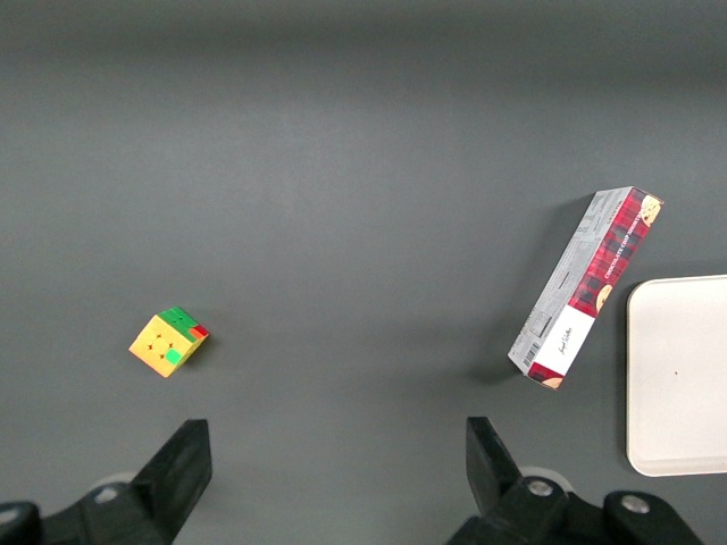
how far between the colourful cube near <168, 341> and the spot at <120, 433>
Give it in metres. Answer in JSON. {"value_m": 0.180}
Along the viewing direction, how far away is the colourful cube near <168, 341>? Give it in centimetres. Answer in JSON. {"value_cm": 52.7}
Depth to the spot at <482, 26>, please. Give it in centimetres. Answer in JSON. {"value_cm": 53.0}
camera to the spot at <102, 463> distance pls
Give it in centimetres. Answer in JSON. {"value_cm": 60.1}
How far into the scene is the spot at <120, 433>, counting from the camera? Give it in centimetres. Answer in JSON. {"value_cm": 59.6}
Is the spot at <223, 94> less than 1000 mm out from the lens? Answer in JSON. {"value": true}
